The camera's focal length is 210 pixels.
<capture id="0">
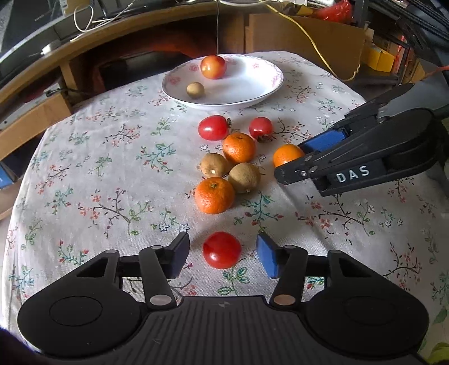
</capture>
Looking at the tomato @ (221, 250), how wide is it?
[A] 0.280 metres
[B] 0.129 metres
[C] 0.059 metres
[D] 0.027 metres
D

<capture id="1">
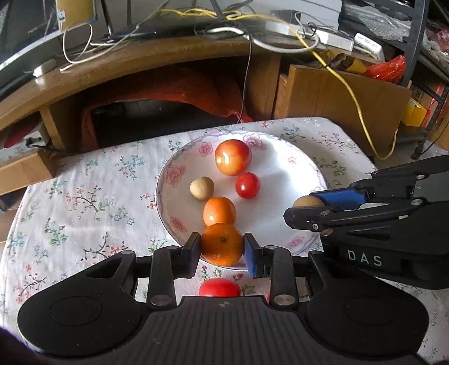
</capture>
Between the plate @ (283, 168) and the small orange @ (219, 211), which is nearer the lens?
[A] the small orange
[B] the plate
A

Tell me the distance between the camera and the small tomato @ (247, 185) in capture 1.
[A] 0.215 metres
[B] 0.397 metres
A

